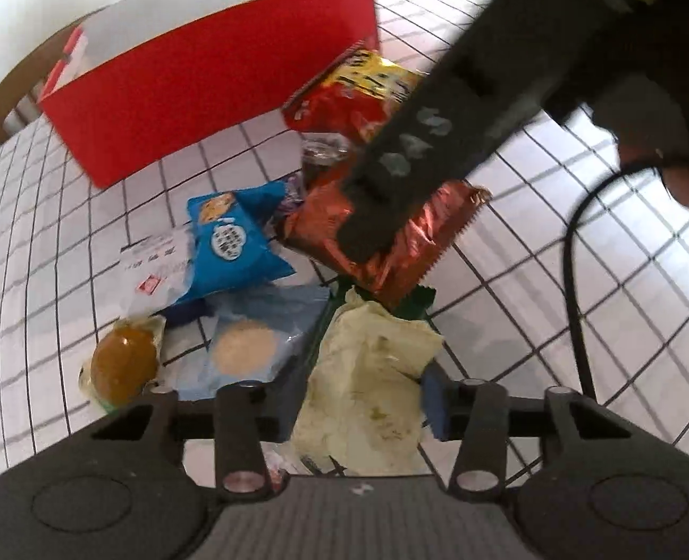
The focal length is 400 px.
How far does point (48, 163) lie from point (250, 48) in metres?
0.289

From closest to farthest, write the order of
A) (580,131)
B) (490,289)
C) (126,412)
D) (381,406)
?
1. (126,412)
2. (381,406)
3. (490,289)
4. (580,131)

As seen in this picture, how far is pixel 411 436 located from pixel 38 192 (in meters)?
0.427

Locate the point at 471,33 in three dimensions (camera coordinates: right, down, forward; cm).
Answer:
(2.4, -4.7, 6.2)

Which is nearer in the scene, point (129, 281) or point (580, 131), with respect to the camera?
point (129, 281)

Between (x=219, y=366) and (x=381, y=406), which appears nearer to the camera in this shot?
(x=381, y=406)

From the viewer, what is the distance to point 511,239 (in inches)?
8.87

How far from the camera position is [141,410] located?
0.274ft

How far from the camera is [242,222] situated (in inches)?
8.06

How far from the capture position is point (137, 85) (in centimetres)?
24.4

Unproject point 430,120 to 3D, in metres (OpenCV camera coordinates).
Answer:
(0.018, -0.034, 0.078)

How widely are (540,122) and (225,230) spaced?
254 mm

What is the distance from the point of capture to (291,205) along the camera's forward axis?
0.807 feet

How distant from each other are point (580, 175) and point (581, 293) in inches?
3.96

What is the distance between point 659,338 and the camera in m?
0.178

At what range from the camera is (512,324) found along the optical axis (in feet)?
0.652

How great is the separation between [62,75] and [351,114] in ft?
0.872

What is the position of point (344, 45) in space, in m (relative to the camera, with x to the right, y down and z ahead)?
(-0.001, -0.196, 0.292)

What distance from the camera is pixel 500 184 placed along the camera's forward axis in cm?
24.8

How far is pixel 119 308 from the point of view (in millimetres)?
236

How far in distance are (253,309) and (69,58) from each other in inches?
12.76

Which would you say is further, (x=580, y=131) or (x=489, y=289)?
(x=580, y=131)

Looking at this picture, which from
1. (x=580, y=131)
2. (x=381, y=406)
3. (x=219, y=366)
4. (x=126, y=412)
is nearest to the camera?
(x=126, y=412)
